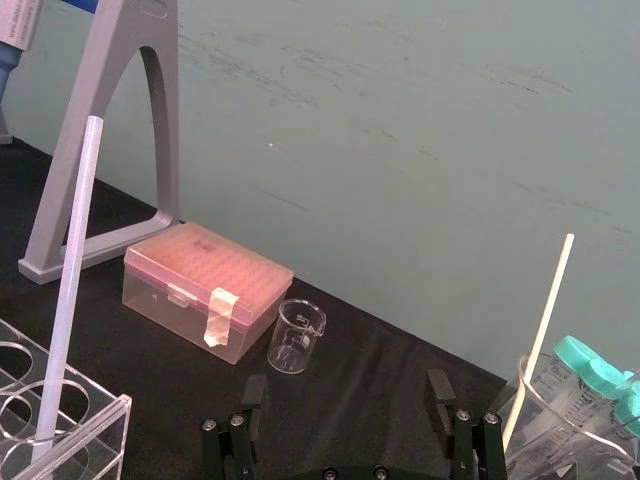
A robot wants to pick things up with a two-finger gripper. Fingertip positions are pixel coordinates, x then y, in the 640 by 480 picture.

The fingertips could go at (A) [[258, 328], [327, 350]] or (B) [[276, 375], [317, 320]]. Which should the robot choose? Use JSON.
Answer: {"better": "B", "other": "blocked"}

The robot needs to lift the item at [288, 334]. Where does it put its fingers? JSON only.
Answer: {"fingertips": [[265, 359], [326, 338]]}

